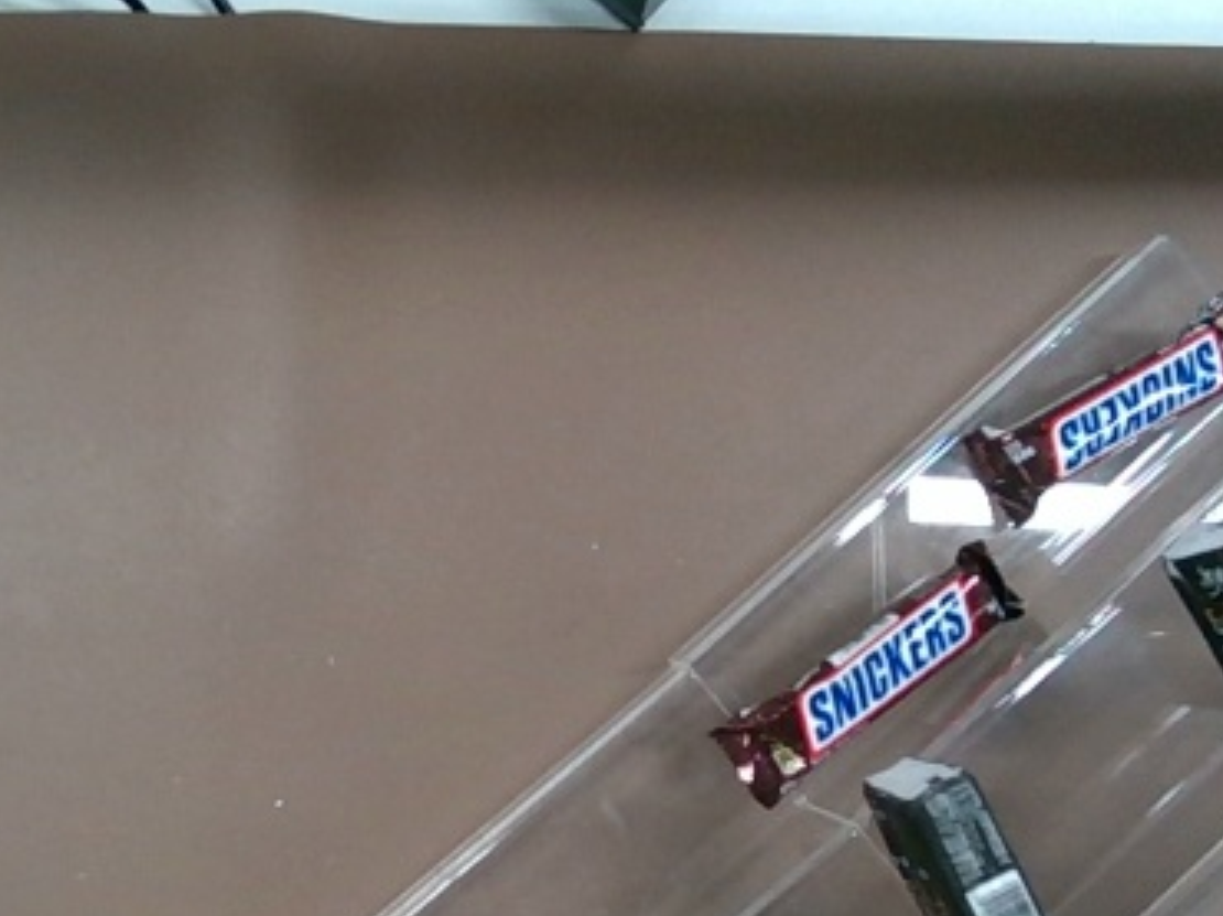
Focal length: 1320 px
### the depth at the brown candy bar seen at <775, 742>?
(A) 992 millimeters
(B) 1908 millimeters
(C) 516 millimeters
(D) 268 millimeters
(C)

